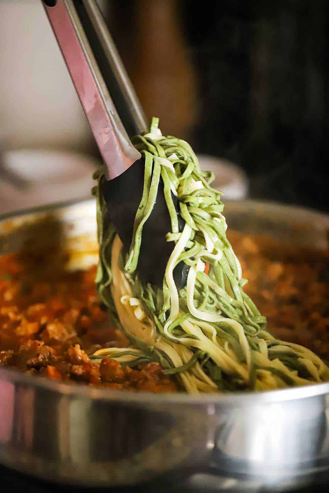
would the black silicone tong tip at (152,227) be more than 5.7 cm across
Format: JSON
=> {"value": false}
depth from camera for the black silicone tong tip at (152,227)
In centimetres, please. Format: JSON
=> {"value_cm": 55.5}
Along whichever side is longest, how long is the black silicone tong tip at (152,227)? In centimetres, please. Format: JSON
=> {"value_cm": 8.5}
